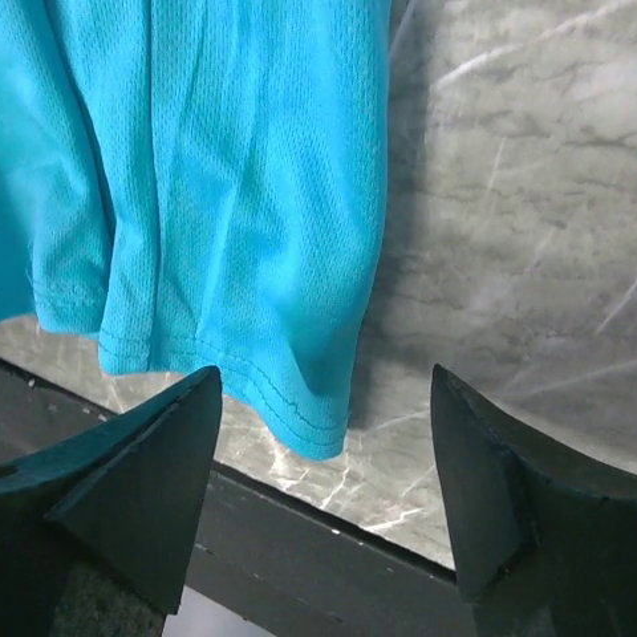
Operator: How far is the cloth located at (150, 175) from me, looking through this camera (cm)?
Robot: 15
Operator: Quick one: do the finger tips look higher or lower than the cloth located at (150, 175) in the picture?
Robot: Lower
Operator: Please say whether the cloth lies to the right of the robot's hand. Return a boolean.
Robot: False
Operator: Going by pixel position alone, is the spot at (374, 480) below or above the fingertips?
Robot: Below
